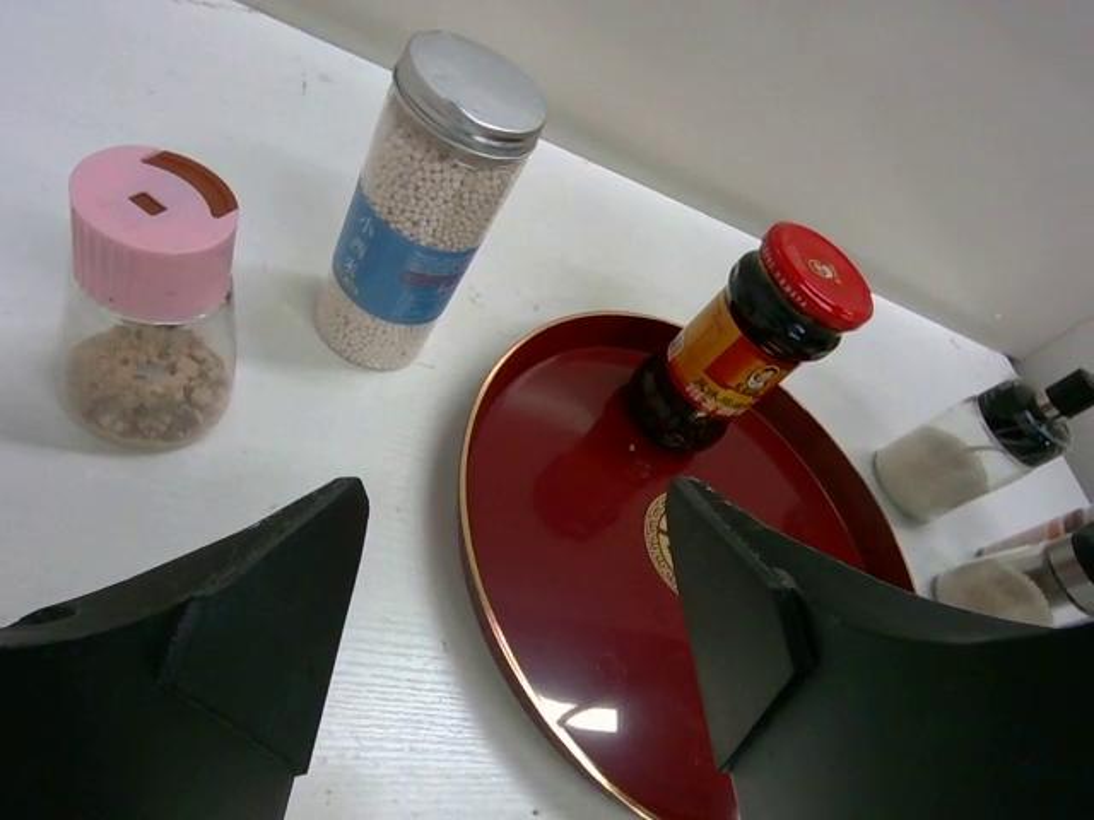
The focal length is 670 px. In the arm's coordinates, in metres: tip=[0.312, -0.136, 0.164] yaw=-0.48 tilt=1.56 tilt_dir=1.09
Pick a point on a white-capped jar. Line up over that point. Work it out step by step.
White-capped jar: at (465, 115)
Spot straight below the gripper: (337, 682)
Error right in the picture ≈ -0.023 m (measured parallel to the ground, though from here the point appears right of the landing spot)
Error up in the picture ≈ 0.148 m
Picture right, in the arm's axes = (cos(yaw), sin(yaw)) = (cos(-0.48), sin(-0.48)) = (0.887, -0.462)
Picture up, in the arm's axes = (-sin(yaw), cos(yaw)) = (0.462, 0.887)
Move = error right * picture right + error up * picture up = -0.023 * (0.887, -0.462) + 0.148 * (0.462, 0.887) = (0.048, 0.142) m
Target = tip + move = (0.312, -0.136) + (0.048, 0.142) = (0.360, 0.006) m
Length of the move = sqrt(0.048^2 + 0.142^2) = 0.150 m
Lined up before the move (within 0.02 m)? 0.150 >= 0.02, so no
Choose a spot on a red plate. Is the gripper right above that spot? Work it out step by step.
Red plate: at (568, 562)
Spot straight below the gripper: (337, 682)
Error right in the picture ≈ 0.100 m
Error up in the picture ≈ 0.071 m
Picture right, in the arm's axes = (cos(yaw), sin(yaw)) = (cos(-0.48), sin(-0.48)) = (0.887, -0.462)
Picture up, in the arm's axes = (-sin(yaw), cos(yaw)) = (0.462, 0.887)
Move = error right * picture right + error up * picture up = 0.100 * (0.887, -0.462) + 0.071 * (0.462, 0.887) = (0.122, 0.017) m
Target = tip + move = (0.312, -0.136) + (0.122, 0.017) = (0.434, -0.119) m
Length of the move = sqrt(0.122^2 + 0.017^2) = 0.123 m
Lined up (within 0.02 m)? 0.123 >= 0.02, so no
